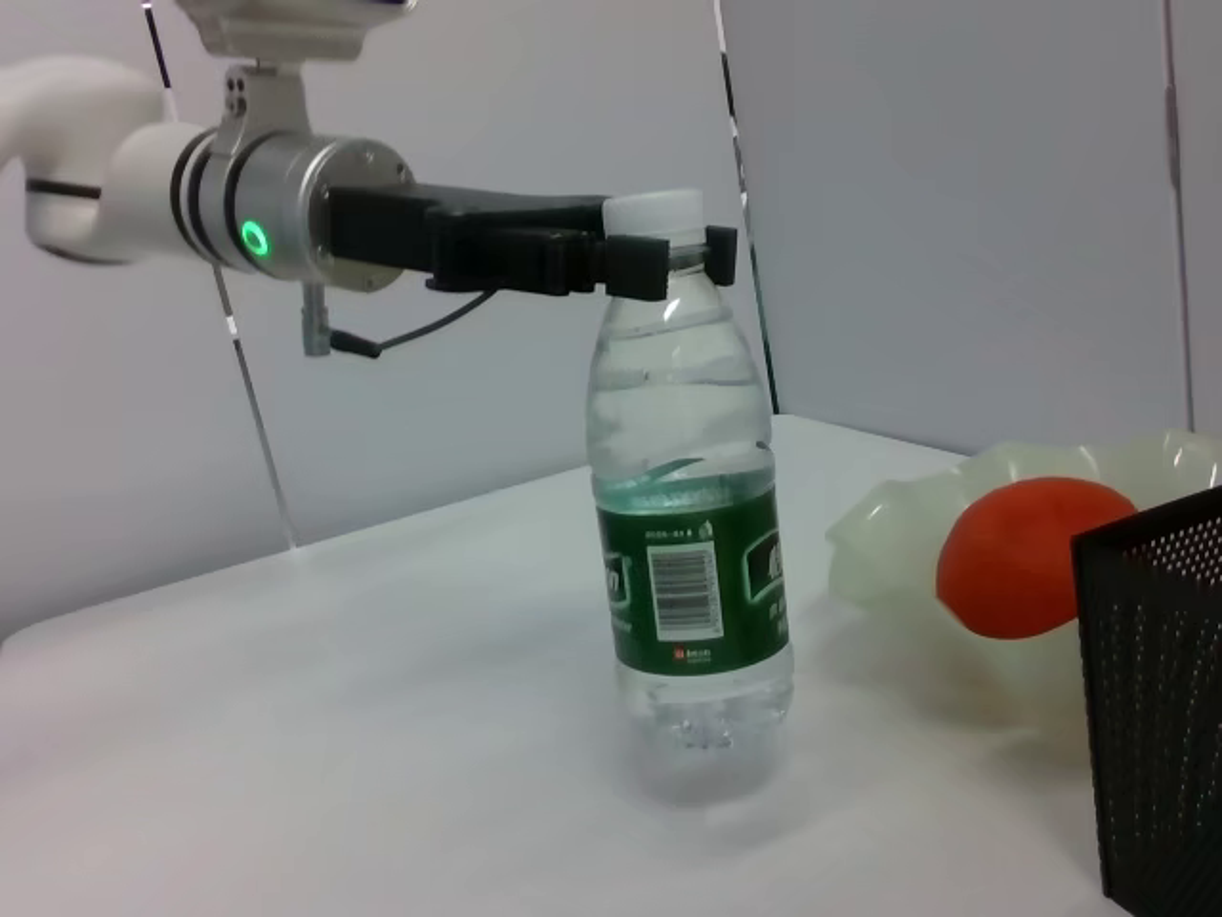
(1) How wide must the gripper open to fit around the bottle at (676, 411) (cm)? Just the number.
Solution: 6.0
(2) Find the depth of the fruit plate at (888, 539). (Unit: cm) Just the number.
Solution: 52.0
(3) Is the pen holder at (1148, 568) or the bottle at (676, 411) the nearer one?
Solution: pen holder
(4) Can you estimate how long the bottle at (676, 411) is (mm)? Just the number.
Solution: 187
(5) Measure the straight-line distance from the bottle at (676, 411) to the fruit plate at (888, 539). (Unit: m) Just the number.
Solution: 0.190
